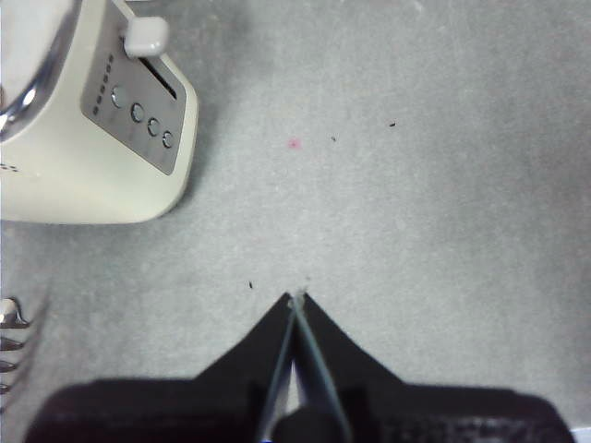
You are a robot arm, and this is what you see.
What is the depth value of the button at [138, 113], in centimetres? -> 29.6 cm
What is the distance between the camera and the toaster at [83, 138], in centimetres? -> 25.6 cm
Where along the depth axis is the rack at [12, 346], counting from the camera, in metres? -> 0.375 m
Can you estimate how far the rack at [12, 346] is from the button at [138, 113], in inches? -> 9.9 in
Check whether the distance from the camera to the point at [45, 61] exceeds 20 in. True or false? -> False
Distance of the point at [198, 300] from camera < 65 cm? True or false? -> True
